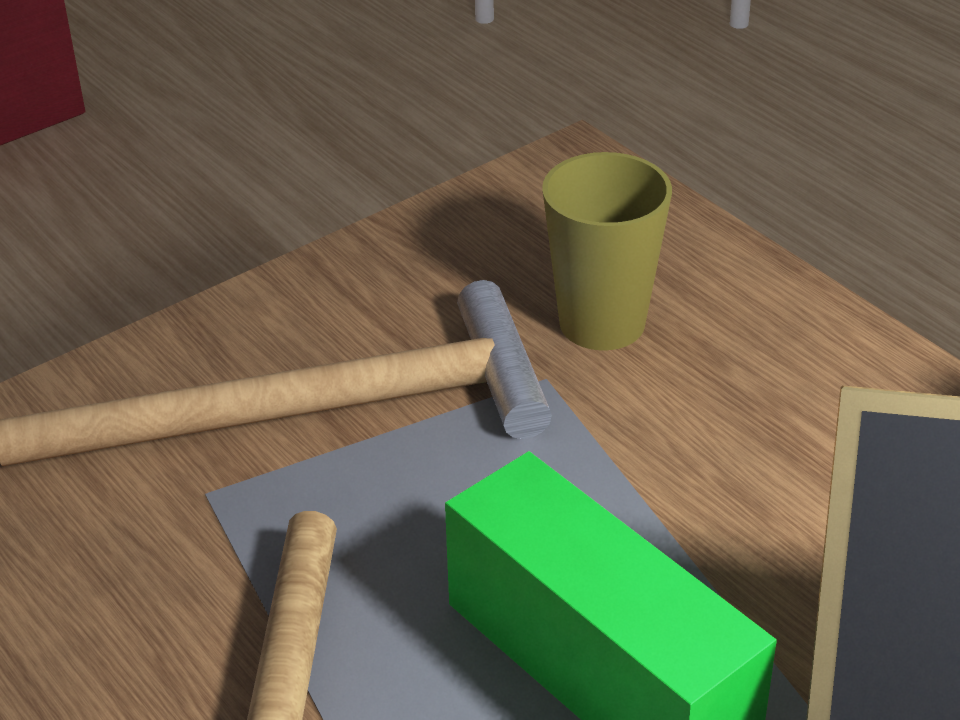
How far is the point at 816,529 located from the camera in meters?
0.887

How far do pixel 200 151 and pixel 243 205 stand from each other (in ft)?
0.482

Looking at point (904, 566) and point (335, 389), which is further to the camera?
point (335, 389)

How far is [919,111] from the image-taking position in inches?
93.77

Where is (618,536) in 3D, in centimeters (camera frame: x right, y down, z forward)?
(6.3, 8.0, 78.6)

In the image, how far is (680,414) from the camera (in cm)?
95.6

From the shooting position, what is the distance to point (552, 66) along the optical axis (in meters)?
2.491

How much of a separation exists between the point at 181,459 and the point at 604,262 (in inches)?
10.00

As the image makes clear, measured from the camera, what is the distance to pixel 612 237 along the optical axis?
935 mm

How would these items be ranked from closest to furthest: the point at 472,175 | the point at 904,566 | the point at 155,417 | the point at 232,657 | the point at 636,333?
1. the point at 904,566
2. the point at 232,657
3. the point at 155,417
4. the point at 636,333
5. the point at 472,175

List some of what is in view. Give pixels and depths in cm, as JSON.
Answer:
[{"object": "cup", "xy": [602, 253], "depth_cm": 94.4}]

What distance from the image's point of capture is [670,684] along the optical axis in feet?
2.363

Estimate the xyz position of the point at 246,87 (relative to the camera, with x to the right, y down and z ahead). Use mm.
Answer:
(-333, -388, 2461)

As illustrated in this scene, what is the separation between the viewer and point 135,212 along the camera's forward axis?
7.317ft

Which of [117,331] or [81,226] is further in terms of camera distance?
[81,226]

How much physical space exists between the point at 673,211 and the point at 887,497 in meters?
0.425

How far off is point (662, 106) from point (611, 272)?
4.894 feet

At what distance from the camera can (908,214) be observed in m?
2.197
